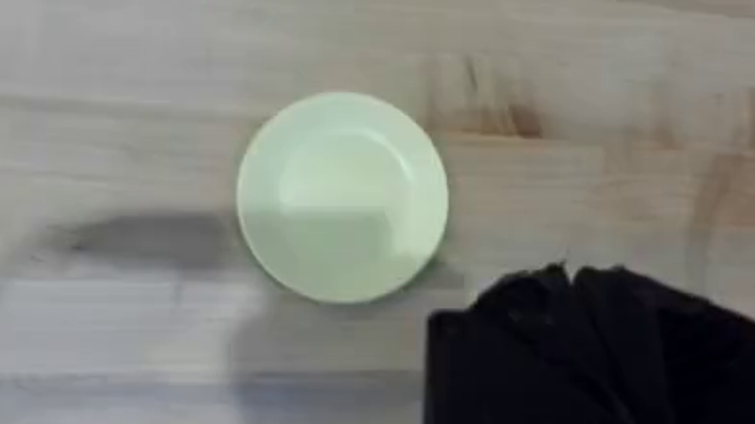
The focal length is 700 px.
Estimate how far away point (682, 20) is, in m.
0.449
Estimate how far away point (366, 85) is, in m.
0.396
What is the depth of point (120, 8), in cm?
36.6
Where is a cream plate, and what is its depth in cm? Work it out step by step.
Location: (341, 182)
Endpoints: (237, 197), (447, 197)
Apparent size = 447 − 237 = 210 px
Physical size ≈ 11.5 cm
Distance = focal length × physical size ÷ apparent size = 700 × 11.5 ÷ 210 = 38.3 cm
